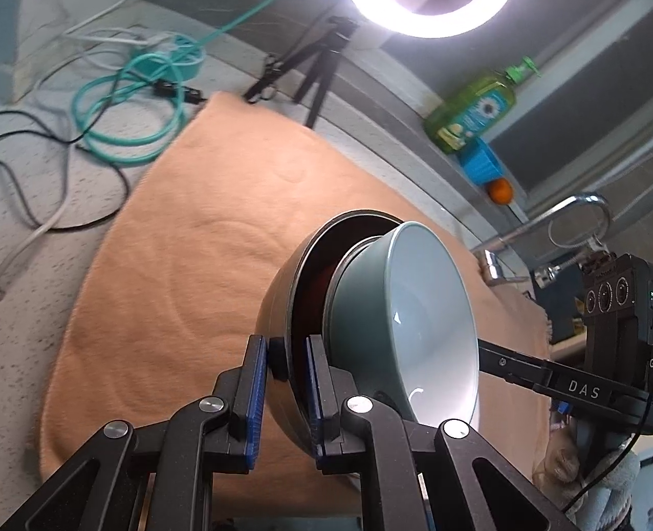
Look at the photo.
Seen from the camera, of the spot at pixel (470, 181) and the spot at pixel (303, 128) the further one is the spot at pixel (470, 181).
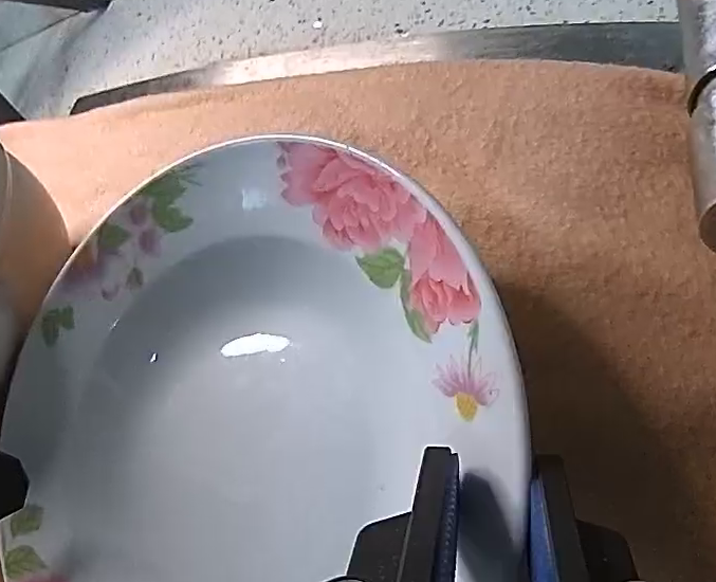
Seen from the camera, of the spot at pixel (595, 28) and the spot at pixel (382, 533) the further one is the spot at pixel (595, 28).
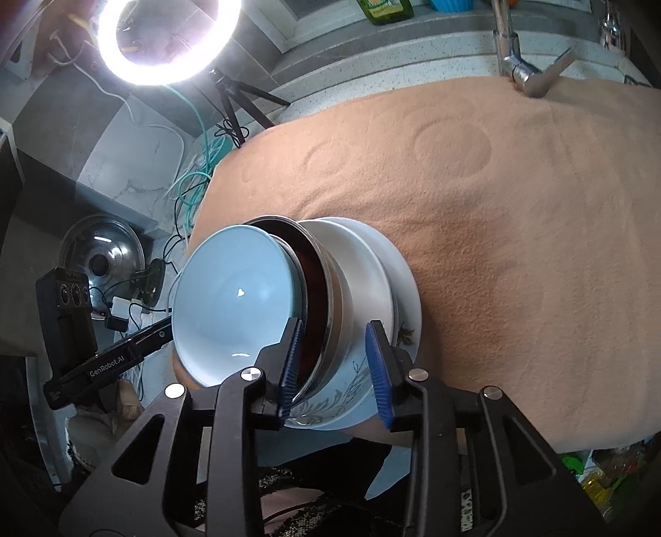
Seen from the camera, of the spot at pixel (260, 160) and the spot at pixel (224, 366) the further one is the spot at pixel (260, 160).
